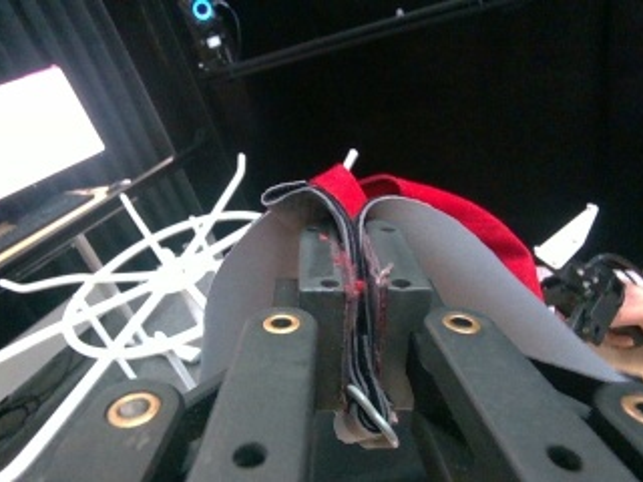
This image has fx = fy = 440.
Query: How far does the spot at pixel (x=473, y=438) lie from the point of view of this shot?
A. 0.06 m B. 0.08 m
Result: A
Query: Let me know how far beyond the spot at pixel (x=288, y=39) the spot at pixel (x=55, y=45) sits along the viewing direction.
A. 0.69 m B. 0.48 m C. 0.34 m
Result: A
Query: I want the one farther from the camera, the spot at pixel (x=222, y=41) or the spot at pixel (x=133, y=235).
A. the spot at pixel (x=222, y=41) B. the spot at pixel (x=133, y=235)
Result: B
Query: In this picture, how far from the camera is the spot at pixel (x=75, y=103)?
A. 0.96 m B. 4.57 m C. 2.72 m D. 1.62 m
Result: D
Query: The spot at pixel (x=569, y=215) — depth?
A. 2.11 m B. 0.79 m C. 1.29 m D. 3.45 m
Result: C
Query: How far is the spot at pixel (x=75, y=103) to the spot at pixel (x=473, y=438)?
A. 3.63 m B. 1.91 m
Result: B
Query: Any idea how far the spot at pixel (x=288, y=39) is from the spot at pixel (x=133, y=235)?
A. 2.55 m B. 1.55 m
Result: B
